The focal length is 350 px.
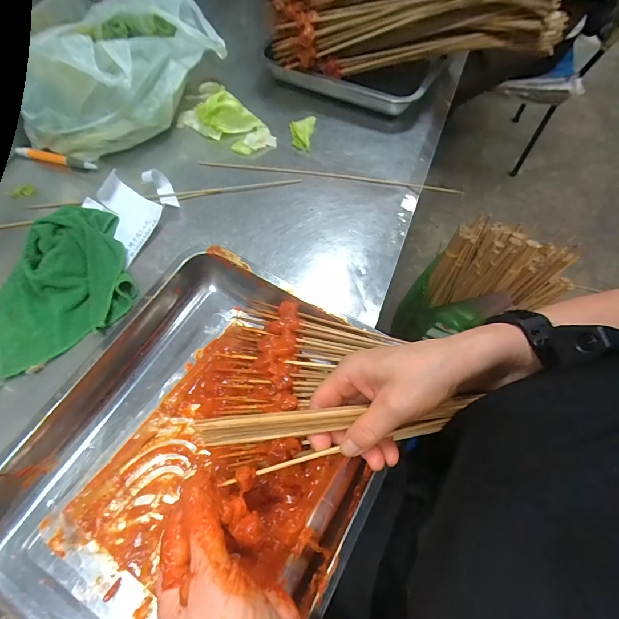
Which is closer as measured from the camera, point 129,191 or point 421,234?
point 129,191

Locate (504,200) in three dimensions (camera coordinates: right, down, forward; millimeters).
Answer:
(734, -409, 1399)

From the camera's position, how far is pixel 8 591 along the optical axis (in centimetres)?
26.1

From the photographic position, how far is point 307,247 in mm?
466

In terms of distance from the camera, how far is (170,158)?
0.594 metres

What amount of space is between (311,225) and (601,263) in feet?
3.875

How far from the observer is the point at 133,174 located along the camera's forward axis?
1.787 feet

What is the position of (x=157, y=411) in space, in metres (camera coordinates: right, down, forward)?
(-0.154, 0.103, 0.339)

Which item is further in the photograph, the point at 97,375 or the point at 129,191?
the point at 129,191

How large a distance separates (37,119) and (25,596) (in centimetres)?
56.3

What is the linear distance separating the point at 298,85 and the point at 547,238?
1104 millimetres

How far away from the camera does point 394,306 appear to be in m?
1.182

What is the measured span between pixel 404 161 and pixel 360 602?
557 millimetres

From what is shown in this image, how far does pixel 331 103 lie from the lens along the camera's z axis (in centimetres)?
63.9

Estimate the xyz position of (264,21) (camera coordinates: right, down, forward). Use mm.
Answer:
(-74, -455, 577)

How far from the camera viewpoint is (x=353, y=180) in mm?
531

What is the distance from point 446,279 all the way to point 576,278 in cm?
62.8

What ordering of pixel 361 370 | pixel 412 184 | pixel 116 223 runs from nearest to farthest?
pixel 361 370, pixel 116 223, pixel 412 184

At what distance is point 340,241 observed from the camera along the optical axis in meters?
0.473

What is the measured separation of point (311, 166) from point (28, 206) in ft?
1.354

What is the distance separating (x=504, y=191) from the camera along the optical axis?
1397mm

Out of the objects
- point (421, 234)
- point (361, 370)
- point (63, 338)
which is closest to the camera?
point (361, 370)

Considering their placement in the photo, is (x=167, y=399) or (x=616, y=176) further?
(x=616, y=176)
